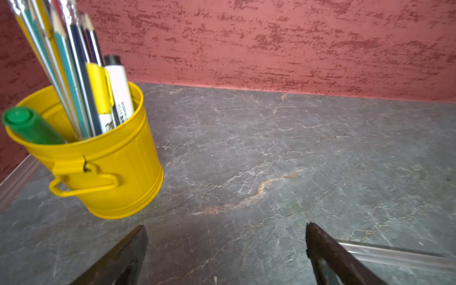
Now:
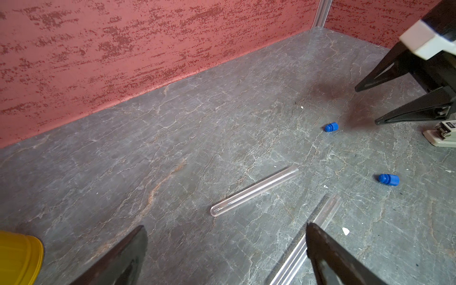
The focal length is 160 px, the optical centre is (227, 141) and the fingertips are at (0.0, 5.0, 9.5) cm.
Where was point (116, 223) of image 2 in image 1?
[225, 194]
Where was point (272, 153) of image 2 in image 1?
[415, 224]
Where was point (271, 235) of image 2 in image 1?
out of view
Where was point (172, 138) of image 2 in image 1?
[287, 143]
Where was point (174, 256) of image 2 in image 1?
[282, 270]
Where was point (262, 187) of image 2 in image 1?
[404, 260]
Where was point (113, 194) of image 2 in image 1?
[225, 164]
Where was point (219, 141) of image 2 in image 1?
[340, 172]
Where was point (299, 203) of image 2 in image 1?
out of view
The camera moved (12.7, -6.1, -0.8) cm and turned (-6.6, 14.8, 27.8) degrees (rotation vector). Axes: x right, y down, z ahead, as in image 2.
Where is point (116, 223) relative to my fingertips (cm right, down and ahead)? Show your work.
Match in image 1: (225, 194)
Lens distortion: small
With the camera's turn undone = (225, 194) rotated by (6.6, -14.8, -27.8) degrees = (206, 180)
Disparity in x = 206 - 116 = 90 px
Pixels from centre = 206 - 227 = -21 px
Depth = (focal length × move right - pixels from centre × move ahead) / disparity = (160 × 12.7 - (-21) × (-0.8)) / 90 = (2032 - 16.8) / 90 = 2015.2 / 90 = 22.4 cm
Right of the camera ≈ -15.5 cm
Down from the camera ≈ 10.7 cm
Offset = (right, down, depth) - fingertips = (-15.5, 10.7, 22.4) - (0.0, 5.0, 9.5) = (-15.5, 5.7, 12.9) cm
Between the fingers? no
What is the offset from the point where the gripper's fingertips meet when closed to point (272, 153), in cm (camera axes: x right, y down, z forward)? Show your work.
Match in image 1: (415, 224)
Lens distortion: small
With the camera's turn undone = (415, 224) rotated by (6.6, -14.8, -27.8) degrees = (345, 123)
Disparity in x = 345 - 272 = 73 px
Pixels from centre = 345 - 227 = 118 px
Depth = (focal length × move right - pixels from centre × move ahead) / disparity = (160 × 12.7 - 118 × (-0.8)) / 73 = (2032 - (-94.4)) / 73 = 2126.4 / 73 = 29.1 cm
Right of the camera ≈ 8.1 cm
Down from the camera ≈ 2.0 cm
Offset = (right, down, depth) - fingertips = (8.1, 2.0, 29.1) - (0.0, 5.0, 9.5) = (8.1, -3.0, 19.6) cm
Between the fingers? no
